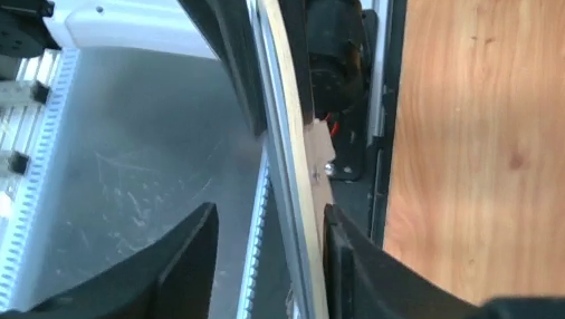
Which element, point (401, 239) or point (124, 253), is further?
point (124, 253)

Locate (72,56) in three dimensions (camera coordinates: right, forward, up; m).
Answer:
(-0.318, 0.726, 0.156)

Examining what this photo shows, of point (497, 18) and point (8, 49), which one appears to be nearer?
point (8, 49)

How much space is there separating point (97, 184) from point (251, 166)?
223 mm

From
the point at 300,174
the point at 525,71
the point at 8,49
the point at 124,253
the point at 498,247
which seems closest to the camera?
the point at 300,174

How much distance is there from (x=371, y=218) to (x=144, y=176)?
29.0cm

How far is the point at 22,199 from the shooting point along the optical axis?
26.62 inches

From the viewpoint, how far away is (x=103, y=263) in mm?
586

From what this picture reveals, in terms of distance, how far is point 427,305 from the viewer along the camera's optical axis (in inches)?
2.87

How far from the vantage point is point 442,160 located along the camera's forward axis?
0.465m

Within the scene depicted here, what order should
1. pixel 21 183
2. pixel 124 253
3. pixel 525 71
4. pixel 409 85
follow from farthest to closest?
pixel 21 183, pixel 124 253, pixel 409 85, pixel 525 71

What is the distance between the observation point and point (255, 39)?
0.137 m

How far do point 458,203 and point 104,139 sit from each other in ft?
1.504

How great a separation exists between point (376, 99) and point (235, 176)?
0.180 metres

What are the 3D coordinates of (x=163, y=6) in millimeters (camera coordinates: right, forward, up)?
(-90, 365, 117)

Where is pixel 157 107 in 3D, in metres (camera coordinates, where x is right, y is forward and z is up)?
(-0.162, 0.629, 0.068)

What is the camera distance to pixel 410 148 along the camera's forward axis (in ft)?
1.577

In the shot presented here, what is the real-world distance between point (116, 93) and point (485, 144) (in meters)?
0.482

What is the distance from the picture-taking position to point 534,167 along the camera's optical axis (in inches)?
16.91

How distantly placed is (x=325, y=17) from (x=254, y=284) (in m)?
0.277

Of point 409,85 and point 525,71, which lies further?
point 409,85

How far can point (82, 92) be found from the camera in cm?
69.9

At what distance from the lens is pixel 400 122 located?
494 mm
